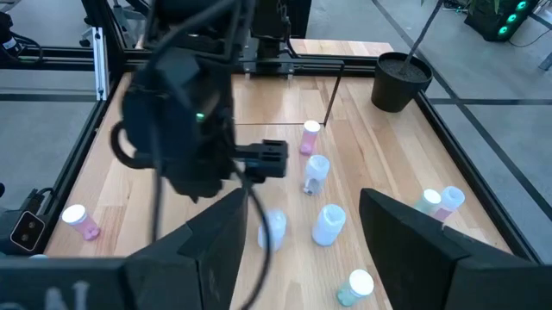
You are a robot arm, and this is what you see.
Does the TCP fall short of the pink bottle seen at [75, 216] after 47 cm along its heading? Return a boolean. False
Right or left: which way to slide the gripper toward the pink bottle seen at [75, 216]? left
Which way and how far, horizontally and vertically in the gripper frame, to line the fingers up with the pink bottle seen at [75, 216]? Left by 27.0 cm, then down by 14.8 cm
